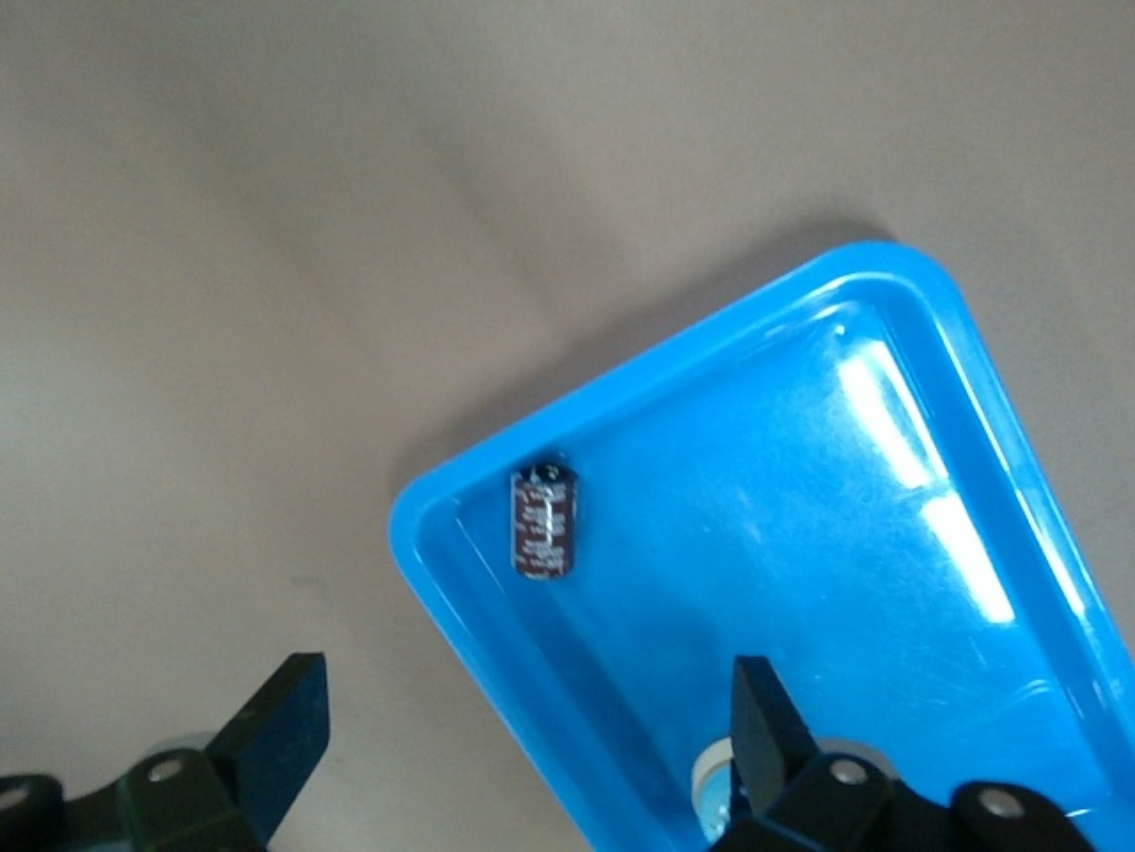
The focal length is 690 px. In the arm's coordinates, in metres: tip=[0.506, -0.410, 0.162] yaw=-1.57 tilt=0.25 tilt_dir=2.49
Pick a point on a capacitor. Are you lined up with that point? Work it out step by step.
Capacitor: pixel (541, 515)
Going straight down, the gripper lands at: (604, 467)
Error right in the image ≈ -0.025 m
Error up in the image ≈ -0.014 m
Image right, in the arm's axes = (cos(yaw), sin(yaw)) = (cos(-1.57), sin(-1.57)) = (0.001, -1.000)
Image up, in the arm's axes = (-sin(yaw), cos(yaw)) = (1.000, 0.001)
Move = error right × image right + error up × image up = -0.025 × (0.001, -1.000) + (-0.014) × (1.000, 0.001) = (-0.014, 0.025) m
Goal = tip + move = (0.506, -0.410) + (-0.014, 0.025) = (0.492, -0.385) m
Distance to move = √((-0.014)² + 0.025²) = 0.029 m
Lined up (within 0.02 m)? 0.029 ≥ 0.02, so no
